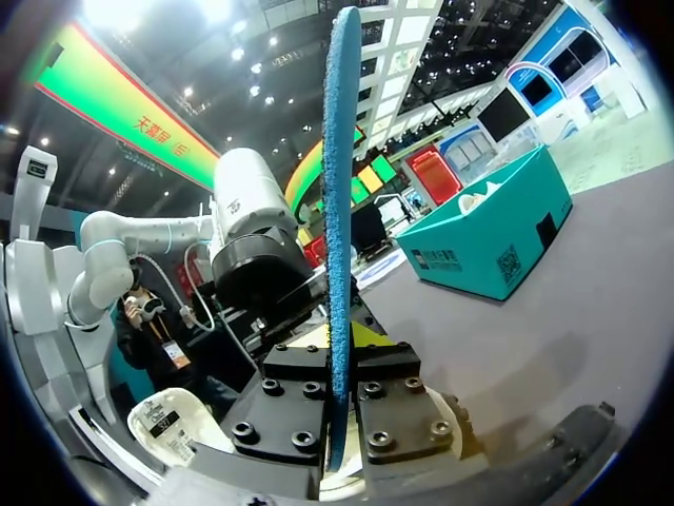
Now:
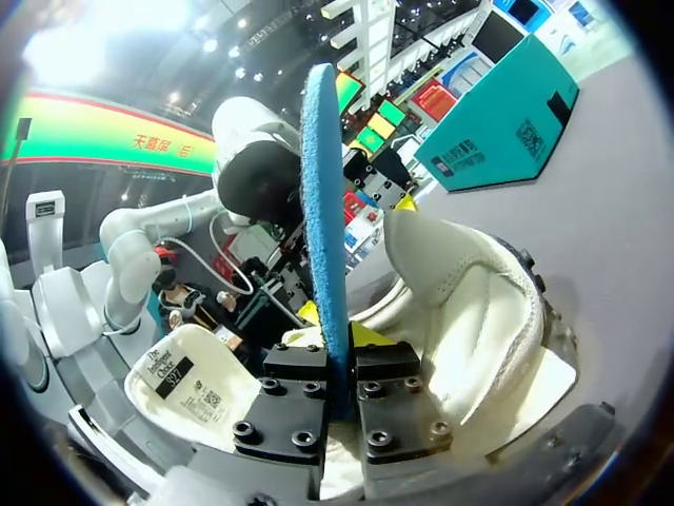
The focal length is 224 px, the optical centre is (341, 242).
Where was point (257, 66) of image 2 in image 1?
[272, 89]
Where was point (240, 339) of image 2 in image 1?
[189, 361]
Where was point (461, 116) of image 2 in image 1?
[453, 230]
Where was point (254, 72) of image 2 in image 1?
[267, 94]
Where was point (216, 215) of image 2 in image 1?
[194, 244]
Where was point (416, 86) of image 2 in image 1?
[413, 148]
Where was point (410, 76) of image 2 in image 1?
[410, 136]
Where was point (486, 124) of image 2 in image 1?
[472, 246]
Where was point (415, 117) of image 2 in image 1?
[405, 177]
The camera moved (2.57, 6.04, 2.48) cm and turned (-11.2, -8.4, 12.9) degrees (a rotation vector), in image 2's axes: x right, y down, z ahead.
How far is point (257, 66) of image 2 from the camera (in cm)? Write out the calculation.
In image 1: (272, 89)
Lens distortion: too large to triangulate
Depth by eye ≈ 426.3 cm
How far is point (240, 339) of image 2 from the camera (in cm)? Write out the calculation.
In image 1: (189, 361)
Lens distortion: too large to triangulate
Depth by eye ≈ 117.6 cm
